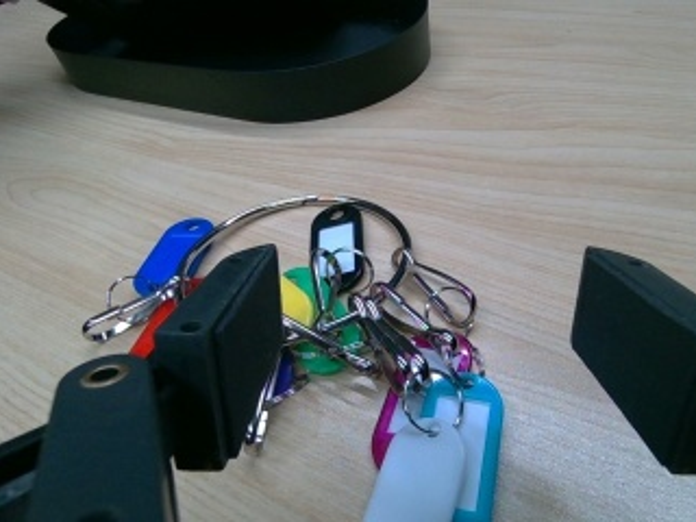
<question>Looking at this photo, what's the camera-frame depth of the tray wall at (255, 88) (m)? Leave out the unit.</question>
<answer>0.256</answer>
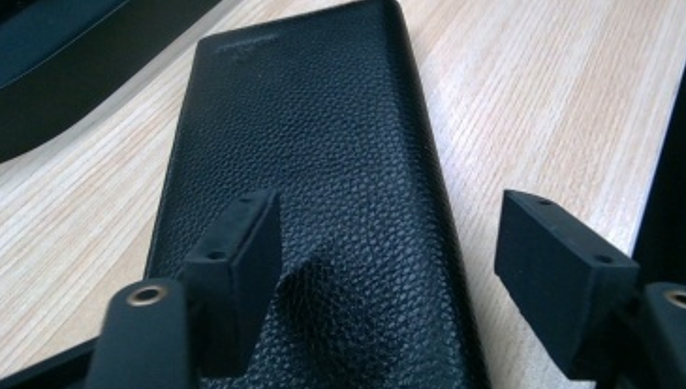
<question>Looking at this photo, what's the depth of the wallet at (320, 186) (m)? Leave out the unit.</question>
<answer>0.114</answer>
